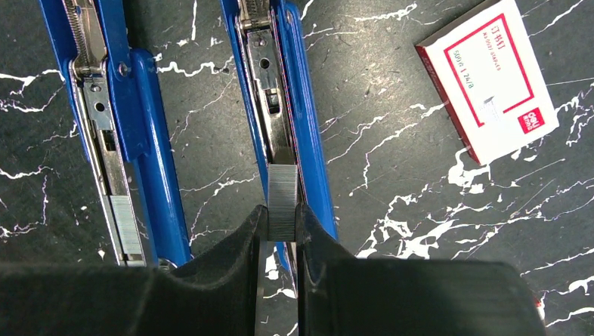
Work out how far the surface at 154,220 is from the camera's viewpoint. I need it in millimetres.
Maybe 183 mm.
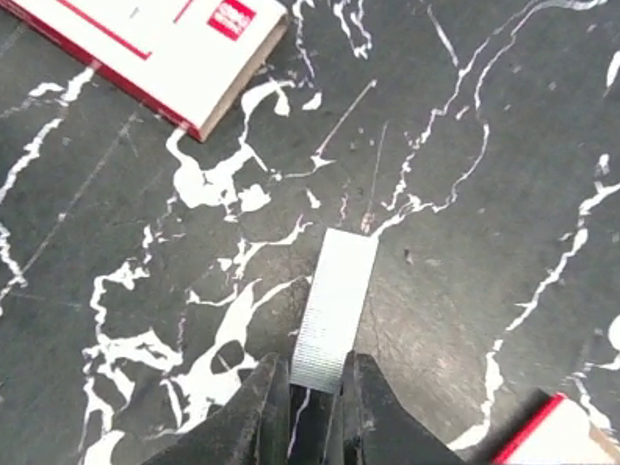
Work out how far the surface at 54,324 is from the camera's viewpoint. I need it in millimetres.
Maybe 172 mm.
